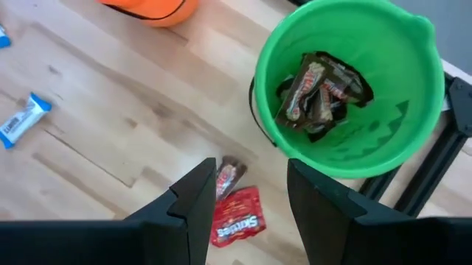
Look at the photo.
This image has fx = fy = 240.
<question>The gripper tips — how far from the dark bar near (226, 175)? Tell me briefly.</question>
<answer>22.2 cm in a straight line.</answer>
<question>the move, not forward, that aims the claw at the green basket near (398, 73)? Tell me briefly.</question>
<answer>16.0 cm right and 2.4 cm up should do it.</answer>
<question>Is the red packet near (240, 216) at a distance of less than 40 cm from the tips of the gripper fingers?</question>
<answer>yes</answer>
<question>Is the green basket near (398, 73) still farther away than 38 cm along the line the tool tip is pointing?</question>
<answer>no</answer>
